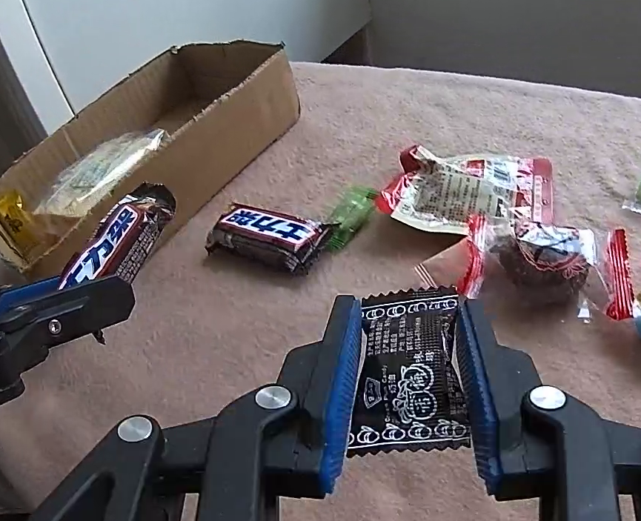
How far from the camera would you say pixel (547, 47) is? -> That's 26.4 inches.
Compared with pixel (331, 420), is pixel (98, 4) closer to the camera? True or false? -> false
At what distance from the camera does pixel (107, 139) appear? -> Maybe 15.6 inches.
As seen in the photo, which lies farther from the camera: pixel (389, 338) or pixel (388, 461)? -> Looks like pixel (388, 461).
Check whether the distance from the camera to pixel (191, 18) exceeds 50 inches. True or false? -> false
